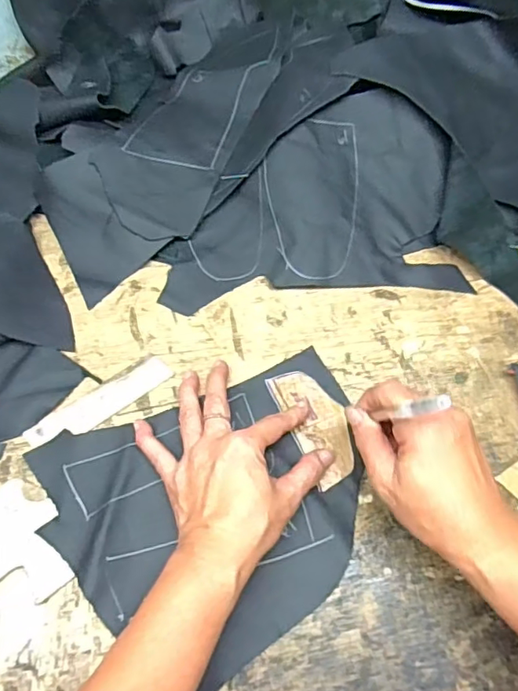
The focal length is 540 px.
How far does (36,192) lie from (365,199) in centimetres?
28.7

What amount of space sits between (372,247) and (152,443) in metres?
0.245

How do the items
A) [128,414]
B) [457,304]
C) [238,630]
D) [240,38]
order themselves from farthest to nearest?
[240,38], [457,304], [128,414], [238,630]

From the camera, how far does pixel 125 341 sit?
433mm

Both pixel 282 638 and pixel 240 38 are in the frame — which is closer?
pixel 282 638

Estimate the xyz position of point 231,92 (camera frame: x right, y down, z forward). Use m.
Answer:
(-0.024, -0.229, 0.489)

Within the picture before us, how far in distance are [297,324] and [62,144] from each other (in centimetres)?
24.5

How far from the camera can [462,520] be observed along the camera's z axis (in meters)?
0.300

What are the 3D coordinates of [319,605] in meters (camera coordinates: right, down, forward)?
(0.040, 0.171, 0.357)

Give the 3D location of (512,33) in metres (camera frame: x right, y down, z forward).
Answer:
(0.228, -0.281, 0.488)

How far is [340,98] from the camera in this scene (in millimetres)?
470

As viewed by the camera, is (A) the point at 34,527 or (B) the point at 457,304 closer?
(A) the point at 34,527

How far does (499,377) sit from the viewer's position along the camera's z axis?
1.405 ft

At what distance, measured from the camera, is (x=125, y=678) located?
0.912 ft

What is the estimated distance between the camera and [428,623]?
0.356 meters

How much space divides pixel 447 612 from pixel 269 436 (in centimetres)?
16.6

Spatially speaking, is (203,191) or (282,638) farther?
(203,191)

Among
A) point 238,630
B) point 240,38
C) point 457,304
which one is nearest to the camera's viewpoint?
point 238,630

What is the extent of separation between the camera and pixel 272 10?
0.513 m

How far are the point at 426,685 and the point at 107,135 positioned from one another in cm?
47.7

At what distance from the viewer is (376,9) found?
19.53 inches

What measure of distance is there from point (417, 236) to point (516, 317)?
4.23 inches

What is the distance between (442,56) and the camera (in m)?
0.487
